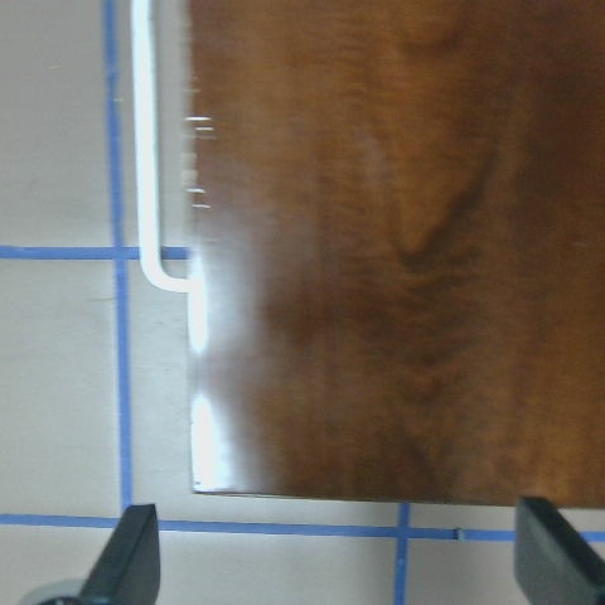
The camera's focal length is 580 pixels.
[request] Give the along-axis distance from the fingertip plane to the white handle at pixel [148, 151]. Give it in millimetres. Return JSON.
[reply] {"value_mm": 323}
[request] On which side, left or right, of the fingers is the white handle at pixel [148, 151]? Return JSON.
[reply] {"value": "left"}
